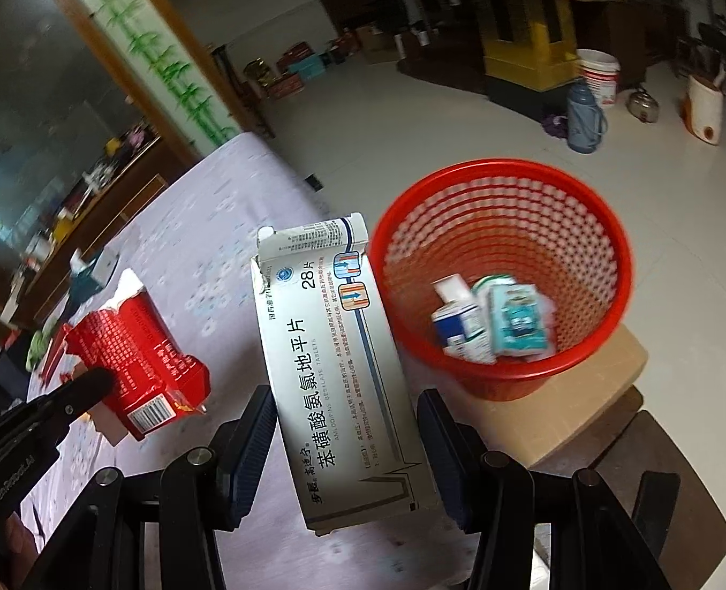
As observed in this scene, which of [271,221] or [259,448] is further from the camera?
[271,221]

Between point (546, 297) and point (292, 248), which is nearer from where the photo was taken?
point (292, 248)

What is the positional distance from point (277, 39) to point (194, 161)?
375.3cm

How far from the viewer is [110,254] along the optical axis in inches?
22.93

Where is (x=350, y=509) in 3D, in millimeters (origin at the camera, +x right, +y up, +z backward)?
(-3, -73, -95)

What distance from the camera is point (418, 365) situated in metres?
0.22

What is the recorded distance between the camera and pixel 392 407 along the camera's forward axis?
0.368ft

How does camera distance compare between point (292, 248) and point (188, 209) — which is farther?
point (188, 209)

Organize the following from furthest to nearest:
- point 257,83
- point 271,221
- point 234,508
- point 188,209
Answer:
point 257,83 → point 188,209 → point 271,221 → point 234,508

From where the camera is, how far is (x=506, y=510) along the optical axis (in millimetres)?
54

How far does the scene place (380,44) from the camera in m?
2.74

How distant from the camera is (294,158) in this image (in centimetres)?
221.0

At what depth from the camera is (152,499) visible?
5.7 cm

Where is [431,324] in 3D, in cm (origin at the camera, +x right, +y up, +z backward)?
(7.0, -3.0, -32.8)

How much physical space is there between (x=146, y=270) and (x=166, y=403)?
44.8 centimetres

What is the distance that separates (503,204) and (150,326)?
31.4 cm

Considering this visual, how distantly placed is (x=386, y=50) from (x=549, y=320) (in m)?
3.60

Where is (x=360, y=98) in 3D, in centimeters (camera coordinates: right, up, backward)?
(0.0, 171.5, -250.1)

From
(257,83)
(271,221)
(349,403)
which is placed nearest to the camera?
(349,403)

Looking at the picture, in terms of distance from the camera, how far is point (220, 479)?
2.51 inches

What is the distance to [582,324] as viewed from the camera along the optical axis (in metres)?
0.25

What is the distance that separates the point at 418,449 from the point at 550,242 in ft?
0.90

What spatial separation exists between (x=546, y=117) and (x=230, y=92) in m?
1.62
